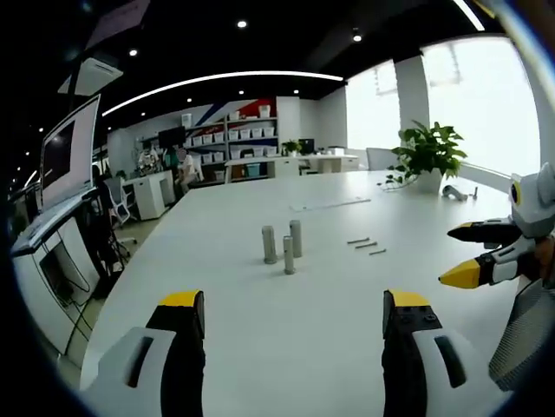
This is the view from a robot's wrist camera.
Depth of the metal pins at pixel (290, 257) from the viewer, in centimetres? It's roughly 27.5 cm from the lens.
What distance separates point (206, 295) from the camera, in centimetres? Roughly 23.0 cm from the viewpoint.
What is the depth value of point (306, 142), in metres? That's 3.766 m.
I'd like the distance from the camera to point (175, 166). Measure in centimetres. Looks like 329.5 cm.
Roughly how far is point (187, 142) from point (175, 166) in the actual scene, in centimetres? ~170.6 cm
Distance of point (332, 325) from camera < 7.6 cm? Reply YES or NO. NO
